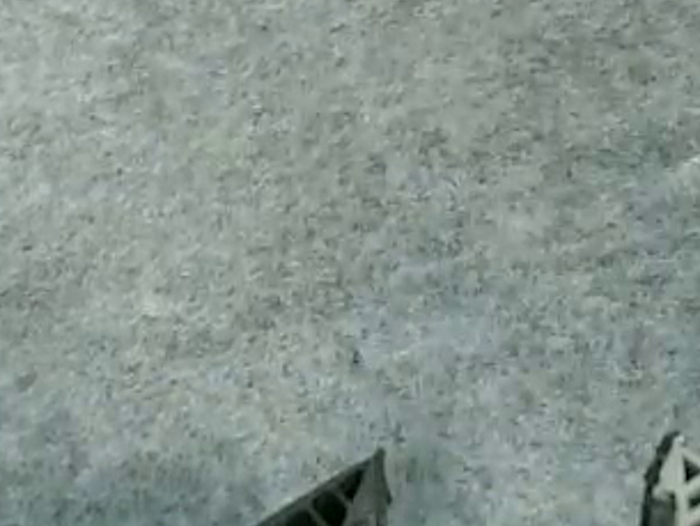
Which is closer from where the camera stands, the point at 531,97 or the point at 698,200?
the point at 698,200

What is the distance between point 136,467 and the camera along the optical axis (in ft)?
0.627

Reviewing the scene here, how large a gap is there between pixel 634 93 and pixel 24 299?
5.17 inches

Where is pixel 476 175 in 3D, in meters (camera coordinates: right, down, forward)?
(0.025, -0.018, 0.209)

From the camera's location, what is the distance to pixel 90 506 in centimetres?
18.9

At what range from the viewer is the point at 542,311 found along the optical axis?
0.190 m

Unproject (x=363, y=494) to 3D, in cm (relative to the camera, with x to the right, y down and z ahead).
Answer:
(0.2, 2.9, 12.8)

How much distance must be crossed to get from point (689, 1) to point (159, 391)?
137mm

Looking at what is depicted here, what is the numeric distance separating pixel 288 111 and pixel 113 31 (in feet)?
0.174

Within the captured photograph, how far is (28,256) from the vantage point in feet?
0.732

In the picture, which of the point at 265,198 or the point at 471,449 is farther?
the point at 265,198

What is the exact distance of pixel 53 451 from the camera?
0.646 feet

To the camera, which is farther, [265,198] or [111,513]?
[265,198]

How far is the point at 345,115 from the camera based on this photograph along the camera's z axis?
22.5 cm

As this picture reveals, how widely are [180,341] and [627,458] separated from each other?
88 millimetres

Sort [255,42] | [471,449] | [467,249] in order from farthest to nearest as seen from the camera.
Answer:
1. [255,42]
2. [467,249]
3. [471,449]

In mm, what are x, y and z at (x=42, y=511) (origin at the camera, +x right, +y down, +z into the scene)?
(-55, 45, 191)

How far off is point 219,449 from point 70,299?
4.9cm

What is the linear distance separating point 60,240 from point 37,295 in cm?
1.3

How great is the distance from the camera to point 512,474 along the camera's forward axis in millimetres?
174

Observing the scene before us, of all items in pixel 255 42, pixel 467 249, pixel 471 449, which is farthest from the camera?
pixel 255 42

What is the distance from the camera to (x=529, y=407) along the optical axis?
0.592ft

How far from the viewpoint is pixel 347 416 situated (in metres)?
0.187
